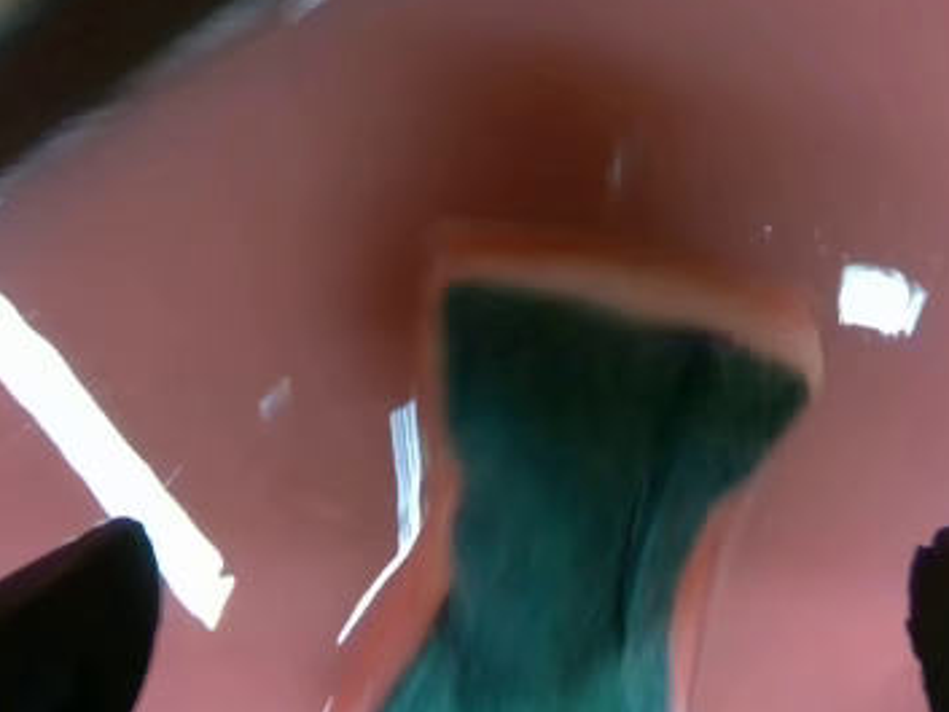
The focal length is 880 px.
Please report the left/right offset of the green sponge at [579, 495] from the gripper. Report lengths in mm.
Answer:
Right: 6 mm
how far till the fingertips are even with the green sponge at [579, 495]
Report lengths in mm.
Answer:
12 mm
